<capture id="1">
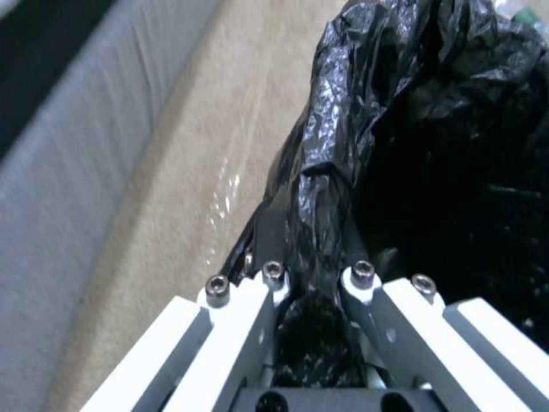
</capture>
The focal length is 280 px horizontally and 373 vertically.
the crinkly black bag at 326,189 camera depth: 0.108 metres
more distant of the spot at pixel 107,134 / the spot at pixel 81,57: the spot at pixel 107,134
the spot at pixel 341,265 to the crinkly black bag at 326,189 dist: 0.022 metres
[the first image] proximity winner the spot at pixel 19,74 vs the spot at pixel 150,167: the spot at pixel 19,74
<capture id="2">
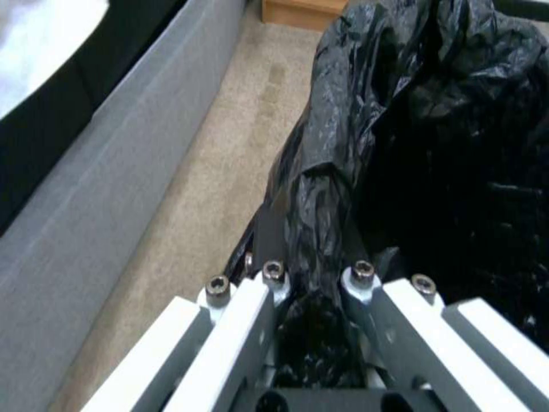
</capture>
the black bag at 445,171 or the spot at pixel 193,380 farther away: the black bag at 445,171
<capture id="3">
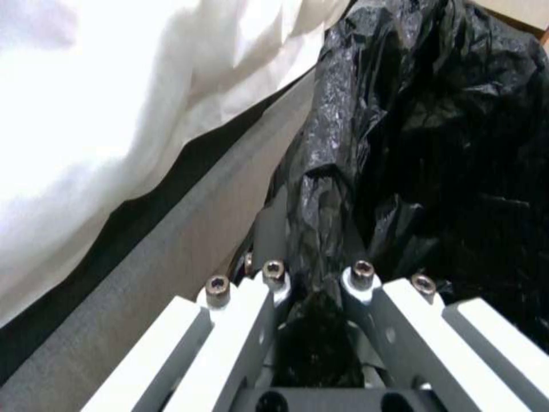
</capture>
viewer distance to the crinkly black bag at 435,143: 0.176 metres
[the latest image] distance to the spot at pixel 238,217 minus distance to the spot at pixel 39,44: 0.395 metres
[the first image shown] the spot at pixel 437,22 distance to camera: 0.156 metres
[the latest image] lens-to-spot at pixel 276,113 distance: 0.525 metres
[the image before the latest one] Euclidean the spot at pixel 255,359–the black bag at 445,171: 0.173 metres
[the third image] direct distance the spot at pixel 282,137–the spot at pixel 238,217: 0.138 metres
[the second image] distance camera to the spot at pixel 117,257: 0.444 metres
